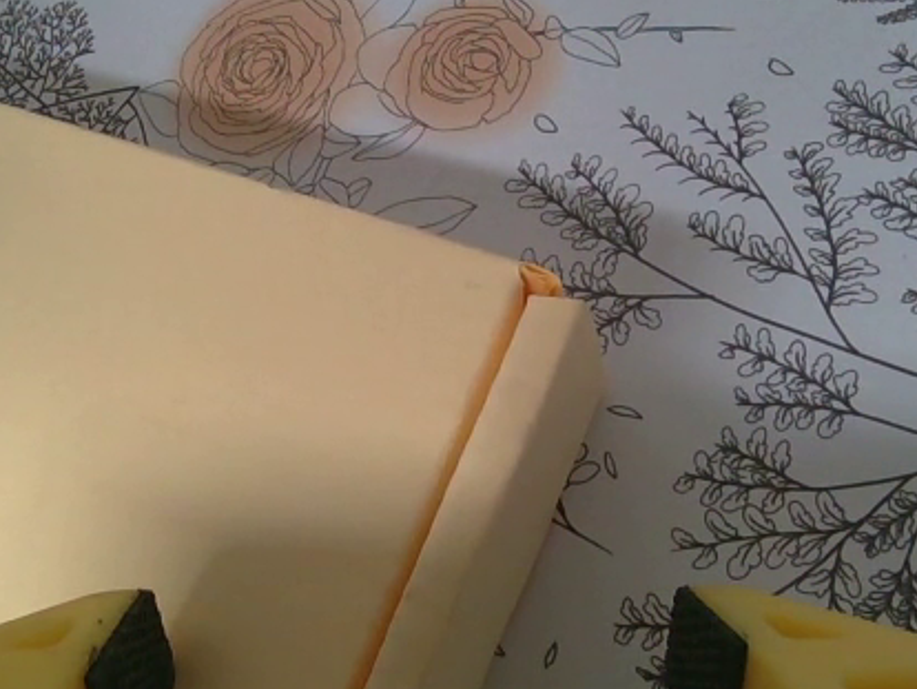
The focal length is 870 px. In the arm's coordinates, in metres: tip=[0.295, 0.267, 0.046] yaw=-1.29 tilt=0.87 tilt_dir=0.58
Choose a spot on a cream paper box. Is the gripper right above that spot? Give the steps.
Cream paper box: pixel (27, 362)
Going straight down, the gripper lands at: (420, 630)
Offset right in the image ≈ -0.050 m
Offset up in the image ≈ 0.034 m
Image right, in the arm's axes = (cos(yaw), sin(yaw)) = (cos(-1.29), sin(-1.29)) = (0.277, -0.961)
Image up, in the arm's axes = (-sin(yaw), cos(yaw)) = (0.961, 0.277)
Move = offset right × image right + offset up × image up = -0.050 × (0.277, -0.961) + 0.034 × (0.961, 0.277) = (0.019, 0.057) m
New position = tip + move = (0.295, 0.267) + (0.019, 0.057) = (0.314, 0.324) m
Length of the move = √(0.019² + 0.057²) = 0.060 m
Lined up (within 0.02 m)? 0.060 ≥ 0.02, so no
